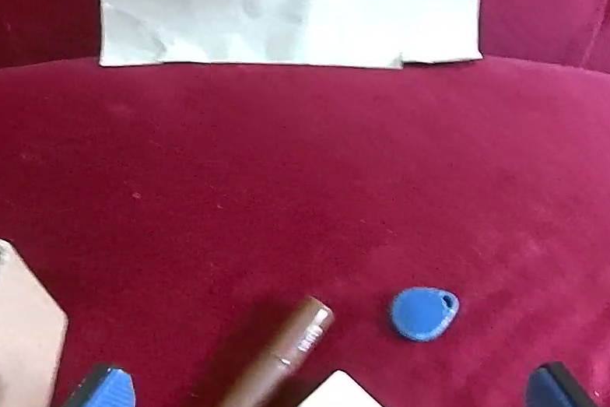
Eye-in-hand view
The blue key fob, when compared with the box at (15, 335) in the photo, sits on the right.
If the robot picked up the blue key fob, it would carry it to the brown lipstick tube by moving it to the left in the frame.
